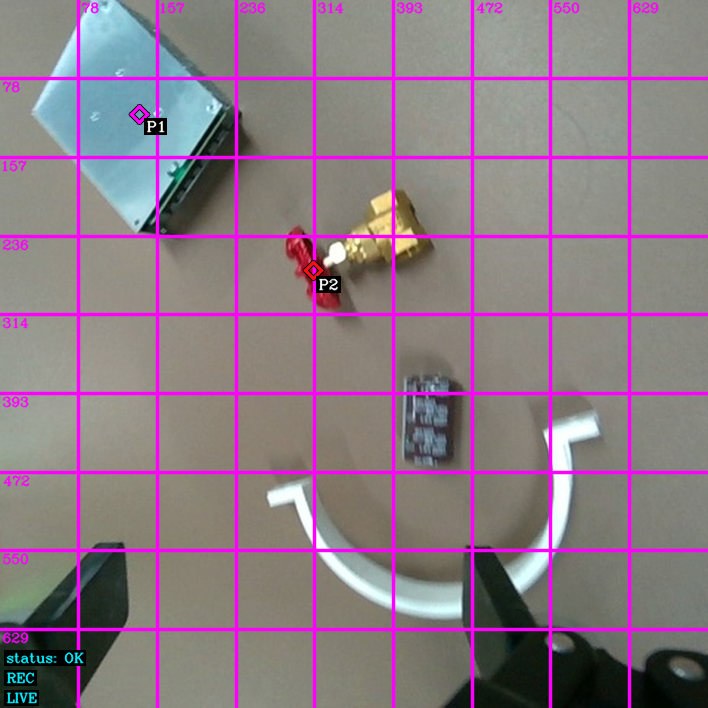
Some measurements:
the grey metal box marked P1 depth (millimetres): 359
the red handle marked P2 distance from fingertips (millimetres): 187
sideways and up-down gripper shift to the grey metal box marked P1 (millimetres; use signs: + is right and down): [-111, -200]
